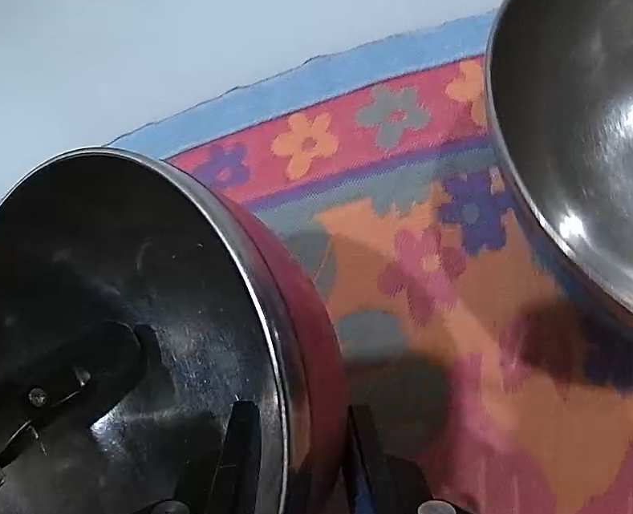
<question>Work out which of pixel (35, 165) and pixel (472, 155) is closer to the camera.</question>
<answer>Pixel (472, 155).</answer>
<question>Work out which of pixel (413, 71) and pixel (12, 39) is closer to the camera.</question>
<answer>Pixel (413, 71).</answer>
<question>Distance of pixel (126, 259) from the lens (centimeters)? Roughly is fine. Write numbers in words.</question>
<answer>Fourteen centimetres.</answer>
<question>If you measured straight from pixel (611, 147) to pixel (126, 259) with a ruler, what would you get (centimeters)? Roughly is fine. Write numbers in words.</question>
<answer>Fifteen centimetres.</answer>
<question>How far from the camera would you say pixel (476, 503) is (centimeters)? Roughly is fine. Write numbers in words.</question>
<answer>Thirteen centimetres.</answer>
